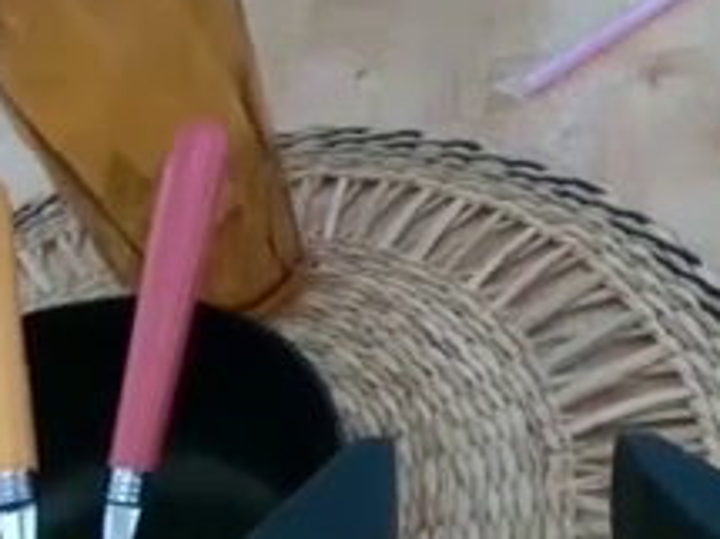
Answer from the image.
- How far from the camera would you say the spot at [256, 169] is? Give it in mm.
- About 345 mm from the camera.
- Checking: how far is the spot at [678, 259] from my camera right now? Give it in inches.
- That's 13.8 in.
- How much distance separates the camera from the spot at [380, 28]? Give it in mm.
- Roughly 520 mm from the viewpoint.
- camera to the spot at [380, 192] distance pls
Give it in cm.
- It's roughly 41.7 cm from the lens.
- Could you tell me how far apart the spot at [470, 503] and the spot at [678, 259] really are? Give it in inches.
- ~4.5 in
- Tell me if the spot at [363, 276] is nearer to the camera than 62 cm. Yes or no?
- yes
